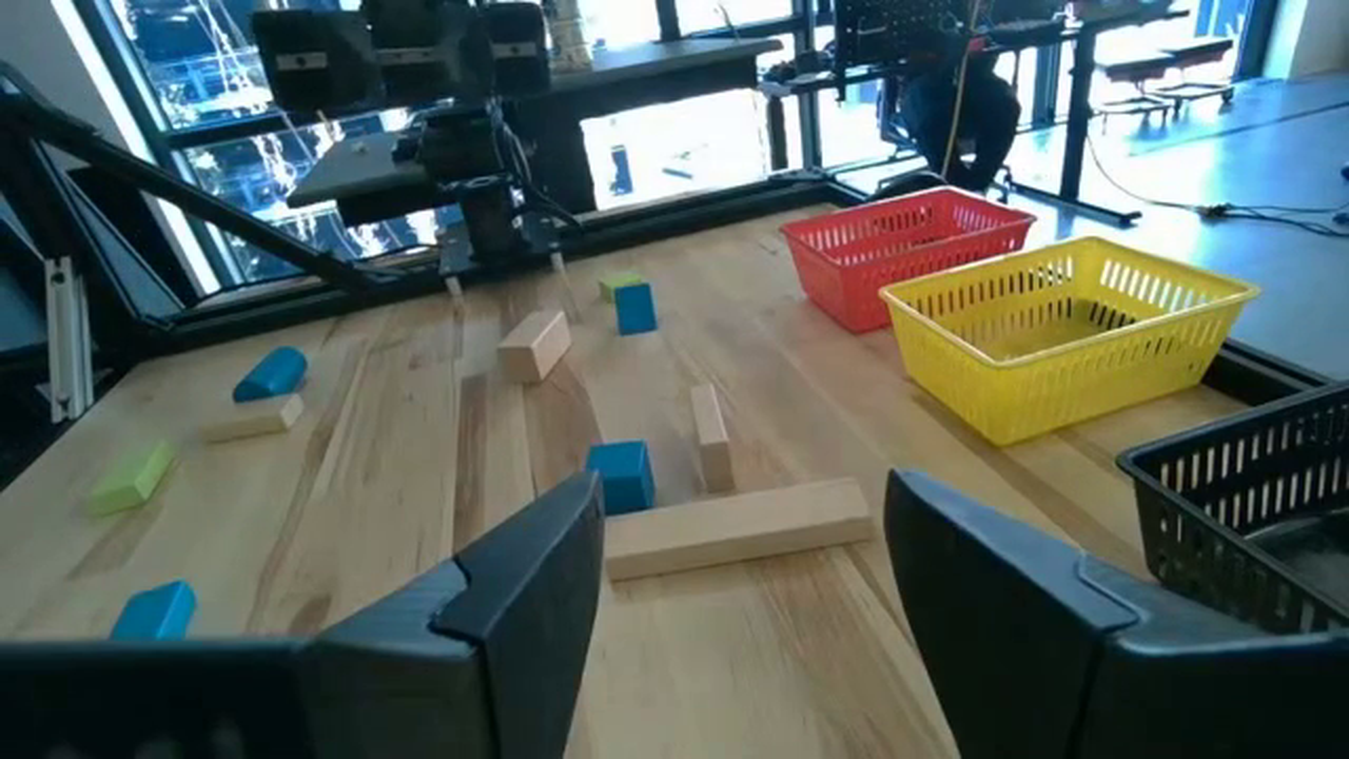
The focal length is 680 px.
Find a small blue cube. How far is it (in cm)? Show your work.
Location: (620, 462)
Edges: (614, 444), (627, 512)
Span in pixels = sqrt((627 - 614)^2 + (512 - 444)^2) = 69 px
Actual span: about 3.5 cm
Depth = focal length * actual span / span in pixels = 680 * 3.5 / 69 = 34.5 cm
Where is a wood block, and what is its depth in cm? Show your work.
Location: (785, 519)
Edges: (731, 498), (741, 558)
Span in pixels = sqrt((741 - 731)^2 + (558 - 498)^2) = 61 px
Actual span: about 2.9 cm
Depth = focal length * actual span / span in pixels = 680 * 2.9 / 61 = 32.3 cm
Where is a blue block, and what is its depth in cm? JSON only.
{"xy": [157, 612], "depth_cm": 31.2}
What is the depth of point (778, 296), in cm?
56.4
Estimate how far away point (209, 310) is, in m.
0.70
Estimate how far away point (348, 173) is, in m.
1.06
